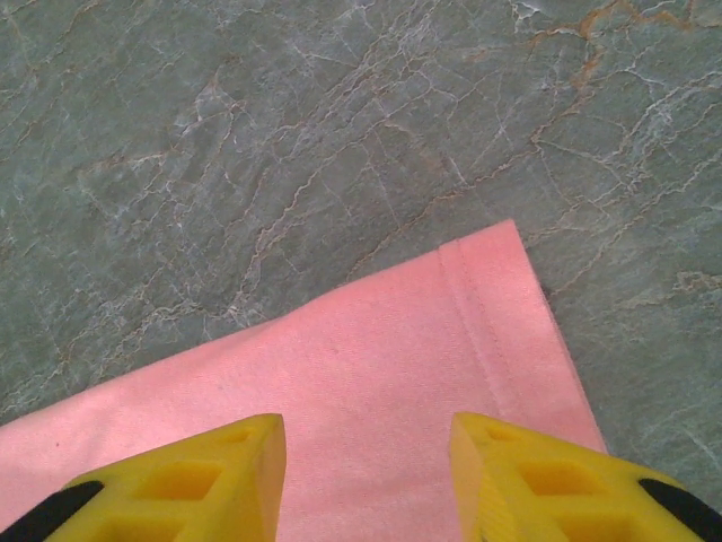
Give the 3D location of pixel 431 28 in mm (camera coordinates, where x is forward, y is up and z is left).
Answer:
(152, 82, -23)

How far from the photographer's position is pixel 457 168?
0.473 ft

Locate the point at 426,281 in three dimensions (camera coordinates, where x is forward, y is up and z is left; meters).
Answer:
(0.143, -0.005, -0.020)

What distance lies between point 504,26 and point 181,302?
152mm

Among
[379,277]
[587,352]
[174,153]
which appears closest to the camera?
[587,352]

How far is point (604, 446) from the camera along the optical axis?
12.4 cm

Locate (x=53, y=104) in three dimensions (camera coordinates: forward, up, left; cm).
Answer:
(20.1, 7.5, 14.4)

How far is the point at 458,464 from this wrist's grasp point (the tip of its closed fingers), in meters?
0.02

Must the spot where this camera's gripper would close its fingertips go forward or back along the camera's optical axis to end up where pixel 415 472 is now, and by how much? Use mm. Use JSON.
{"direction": "forward", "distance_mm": 44}

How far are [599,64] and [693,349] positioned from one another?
3.46 inches

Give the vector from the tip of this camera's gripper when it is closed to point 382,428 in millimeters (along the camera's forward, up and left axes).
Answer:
(49, -17, -5)

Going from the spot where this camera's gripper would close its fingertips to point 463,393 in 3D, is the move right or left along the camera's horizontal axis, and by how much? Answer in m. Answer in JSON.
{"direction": "right", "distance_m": 0.030}

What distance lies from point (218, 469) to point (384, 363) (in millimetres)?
81

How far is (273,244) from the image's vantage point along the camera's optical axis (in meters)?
0.16

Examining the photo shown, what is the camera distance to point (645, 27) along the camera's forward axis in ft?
0.43

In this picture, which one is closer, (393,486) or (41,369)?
(393,486)

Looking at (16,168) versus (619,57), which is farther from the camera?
(16,168)

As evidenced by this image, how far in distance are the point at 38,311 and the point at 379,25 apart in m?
0.18

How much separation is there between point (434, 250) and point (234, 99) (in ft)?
0.33

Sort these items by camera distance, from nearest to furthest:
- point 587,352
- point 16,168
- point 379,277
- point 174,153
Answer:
point 587,352, point 379,277, point 174,153, point 16,168

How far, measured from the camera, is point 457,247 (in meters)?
0.14

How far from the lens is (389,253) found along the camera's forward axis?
148 mm

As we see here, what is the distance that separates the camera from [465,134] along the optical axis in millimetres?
144

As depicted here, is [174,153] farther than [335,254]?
Yes

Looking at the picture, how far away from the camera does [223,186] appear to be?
0.556 ft

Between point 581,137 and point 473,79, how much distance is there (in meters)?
0.04

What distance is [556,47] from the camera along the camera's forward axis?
0.455 feet
